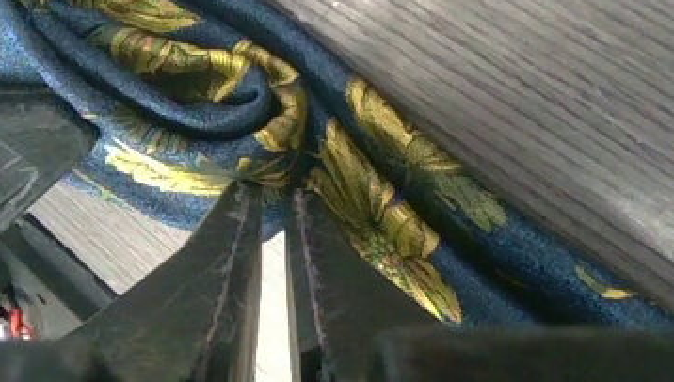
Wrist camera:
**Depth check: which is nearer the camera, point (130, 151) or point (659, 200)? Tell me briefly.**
I'd say point (659, 200).

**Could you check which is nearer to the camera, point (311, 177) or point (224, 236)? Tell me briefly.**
Point (224, 236) is nearer the lens.

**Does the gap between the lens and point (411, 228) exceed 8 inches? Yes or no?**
no

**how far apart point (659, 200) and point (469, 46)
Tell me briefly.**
My estimate is 1.3 inches.

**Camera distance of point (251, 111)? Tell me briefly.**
Around 5.1 inches.

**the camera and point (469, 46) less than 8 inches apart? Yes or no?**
yes

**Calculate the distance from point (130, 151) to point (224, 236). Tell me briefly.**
About 1.2 inches.

